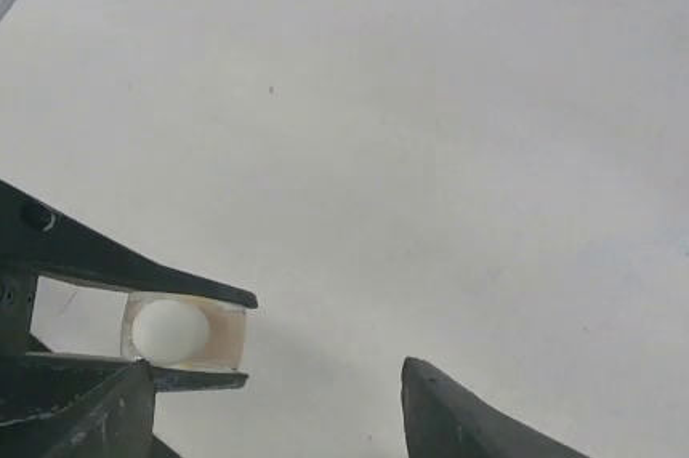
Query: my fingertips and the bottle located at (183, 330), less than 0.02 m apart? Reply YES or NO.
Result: NO.
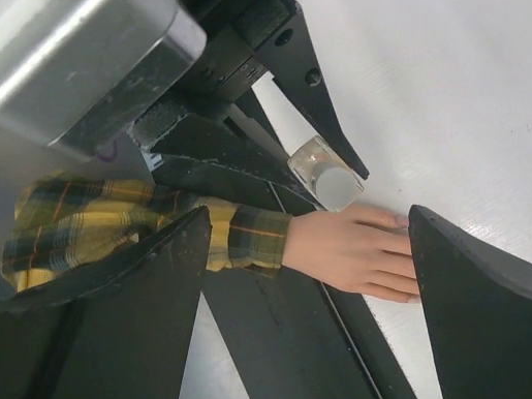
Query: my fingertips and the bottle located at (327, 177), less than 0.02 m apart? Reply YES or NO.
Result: NO.
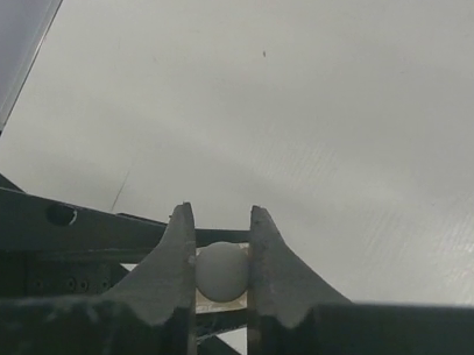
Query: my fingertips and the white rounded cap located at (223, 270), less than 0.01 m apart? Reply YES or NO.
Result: NO.
